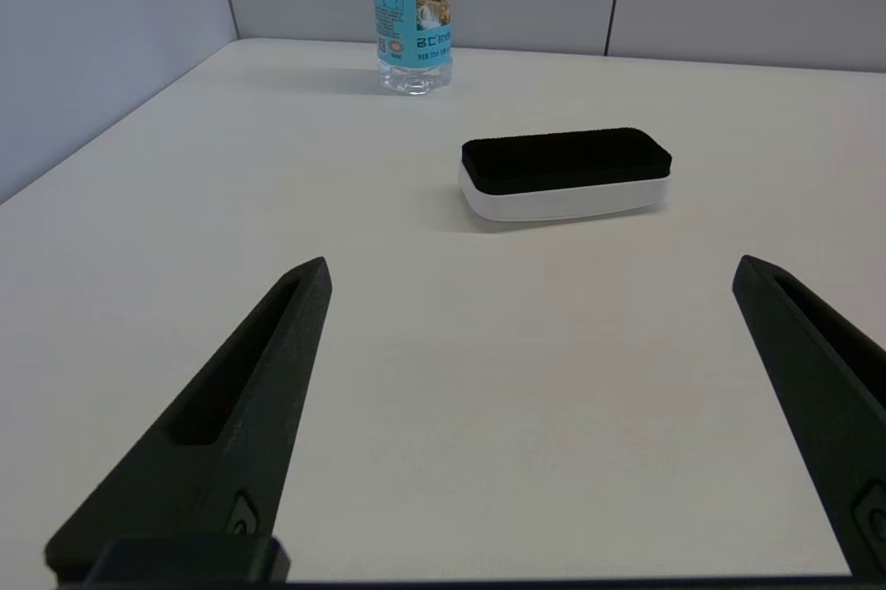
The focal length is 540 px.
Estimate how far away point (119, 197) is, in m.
0.335
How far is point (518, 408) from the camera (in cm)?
22.5
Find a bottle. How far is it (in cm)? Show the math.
Position in the image: (404, 69)
Endpoints: (377, 43), (450, 41)
Size in the image = √((450 - 377)² + (43 - 41)²) = 73 px
Real size ≈ 6.1 cm
Distance = focal length · real size / size in the image = 540 · 6.1 / 73 = 45.1 cm
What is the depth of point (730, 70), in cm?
57.2
